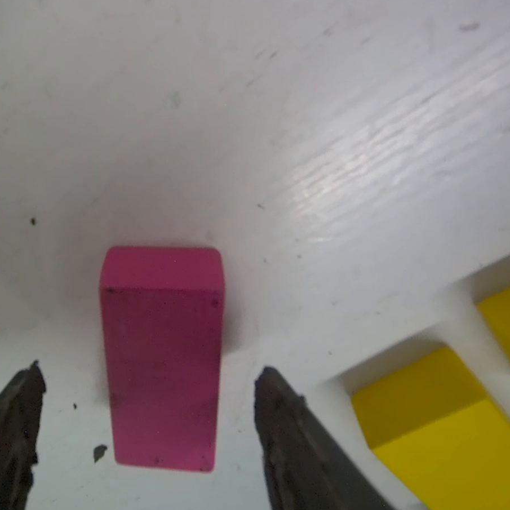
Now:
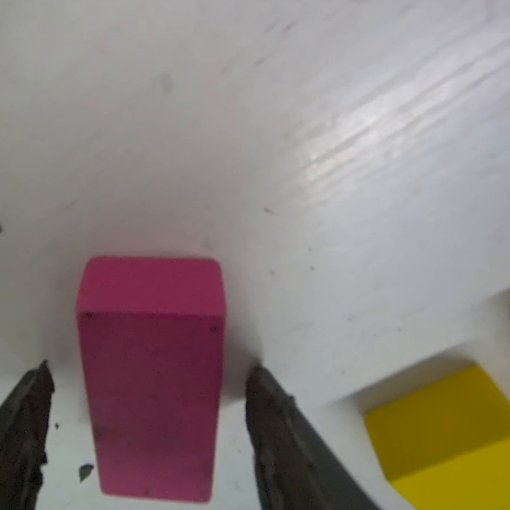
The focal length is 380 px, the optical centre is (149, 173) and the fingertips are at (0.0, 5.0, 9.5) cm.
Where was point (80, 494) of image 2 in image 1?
[94, 475]
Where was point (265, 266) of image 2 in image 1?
[259, 254]
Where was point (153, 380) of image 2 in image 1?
[163, 349]
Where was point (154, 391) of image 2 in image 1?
[163, 359]
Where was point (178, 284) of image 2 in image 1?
[185, 268]
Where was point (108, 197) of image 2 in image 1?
[126, 194]
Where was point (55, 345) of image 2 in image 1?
[76, 324]
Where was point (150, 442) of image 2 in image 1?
[160, 408]
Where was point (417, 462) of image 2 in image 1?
[395, 431]
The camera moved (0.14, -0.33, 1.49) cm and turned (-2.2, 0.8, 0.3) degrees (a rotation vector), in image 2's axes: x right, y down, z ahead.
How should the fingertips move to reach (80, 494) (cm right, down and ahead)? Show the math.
Same point in image 1: (94, 475)
Lens distortion: small
With the camera's turn undone = (94, 475) rotated by (2.2, -0.8, -0.3) degrees = (92, 453)
Disparity in y = 453 - 494 = -41 px
Pixels from centre = 453 - 173 = 280 px
Depth = (focal length · move down - pixels from centre · move ahead) / disparity = (380 · (-0.33) - 280 · 1.49) / (-41) = (-125.4 - 417.2) / (-41) = -542.6 / (-41) = 13.2 cm
Right of the camera ≈ -2.4 cm
Down from the camera ≈ 10.5 cm
From the fingertips = (right, down, depth) - fingertips = (-2.4, 10.5, 13.2) - (0.0, 5.0, 9.5) = (-2.4, 5.5, 3.7) cm
Between the fingers? no
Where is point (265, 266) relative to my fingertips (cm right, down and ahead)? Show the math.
Same point in image 1: (259, 254)
Lens distortion: small
With the camera's turn undone = (259, 254) rotated by (2.2, -0.8, -0.3) degrees = (253, 238)
Disparity in y = 238 - 266 = -28 px
Pixels from centre = 238 - 173 = 65 px
Depth = (focal length · move down - pixels from centre · move ahead) / disparity = (380 · (-0.33) - 65 · 1.49) / (-28) = (-125.4 - 96.85) / (-28) = -222.25 / (-28) = 7.9 cm
Right of the camera = (x - centre x) · depth / focal length = (265 - 149) · 7.9 / 380 = 2.4 cm
Down from the camera = (y - centre y) · depth / focal length = (266 - 173) · 7.9 / 380 = 1.9 cm
From the fingertips = (right, down, depth) - fingertips = (2.4, 1.9, 7.9) - (0.0, 5.0, 9.5) = (2.4, -3.1, -1.6) cm
Between the fingers? no
